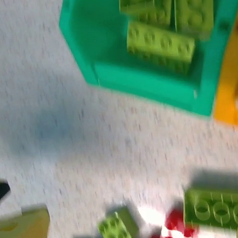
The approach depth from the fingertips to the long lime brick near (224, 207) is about 8.9 cm.
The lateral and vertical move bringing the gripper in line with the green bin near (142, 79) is 0.2 cm to the right and 2.8 cm up.
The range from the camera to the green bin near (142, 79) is 19.3 cm.
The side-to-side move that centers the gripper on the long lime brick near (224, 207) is 7.2 cm to the right.
